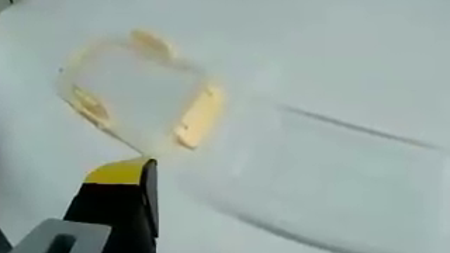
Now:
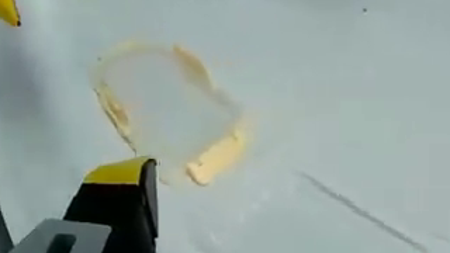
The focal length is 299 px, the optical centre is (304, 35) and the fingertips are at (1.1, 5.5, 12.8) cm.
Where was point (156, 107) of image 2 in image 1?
[130, 93]
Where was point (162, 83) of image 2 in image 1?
[127, 70]
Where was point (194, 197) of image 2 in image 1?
[189, 160]
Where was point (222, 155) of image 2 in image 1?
[203, 113]
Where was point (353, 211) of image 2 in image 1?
[342, 127]
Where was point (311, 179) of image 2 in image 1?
[294, 109]
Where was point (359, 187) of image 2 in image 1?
[339, 105]
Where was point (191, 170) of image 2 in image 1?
[180, 136]
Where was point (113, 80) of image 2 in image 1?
[82, 82]
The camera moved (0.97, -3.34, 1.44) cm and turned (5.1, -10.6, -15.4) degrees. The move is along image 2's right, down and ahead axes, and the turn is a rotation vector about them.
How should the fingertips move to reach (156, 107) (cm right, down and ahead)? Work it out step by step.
In image 1: (130, 93)
Lens distortion: too large to triangulate
Depth ≈ 26.3 cm
Right of the camera ≈ -14.6 cm
Down from the camera ≈ 7.1 cm
From the fingertips = (right, down, depth) - fingertips = (-14.6, 7.1, 26.3) - (1.1, 5.5, 12.8) = (-15.7, 1.6, 13.5) cm
Is that point where the fingertips would close? no
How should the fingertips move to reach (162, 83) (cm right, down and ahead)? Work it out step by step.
In image 1: (127, 70)
Lens distortion: too large to triangulate
Depth ≈ 29.1 cm
Right of the camera ≈ -15.3 cm
Down from the camera ≈ 5.1 cm
From the fingertips = (right, down, depth) - fingertips = (-15.3, 5.1, 29.1) - (1.1, 5.5, 12.8) = (-16.4, -0.4, 16.3) cm
Is that point where the fingertips would close? no
